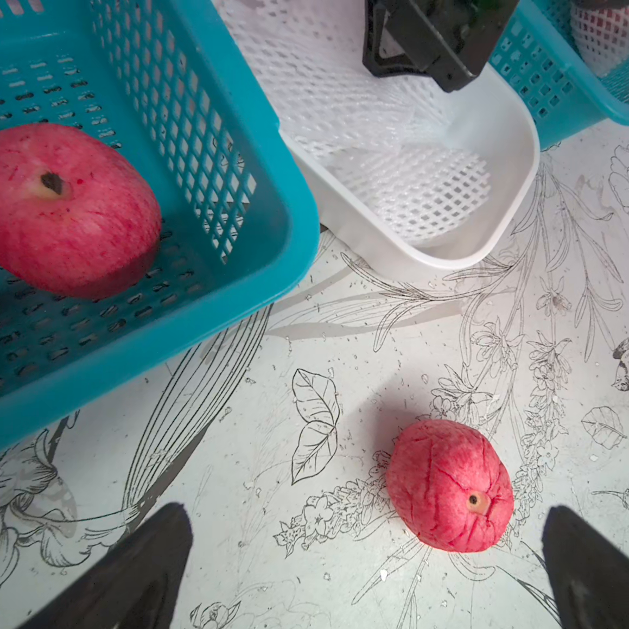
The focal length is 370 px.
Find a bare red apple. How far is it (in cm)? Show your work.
Location: (452, 488)
Endpoints: (386, 467), (514, 505)
Apparent size = √((514 - 386)² + (505 - 467)²) = 134 px
Physical size ≈ 7.3 cm
Depth = focal length · physical size / apparent size = 370 · 7.3 / 134 = 20.2 cm
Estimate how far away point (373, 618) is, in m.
0.222
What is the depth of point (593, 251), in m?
0.357
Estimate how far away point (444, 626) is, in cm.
23.4
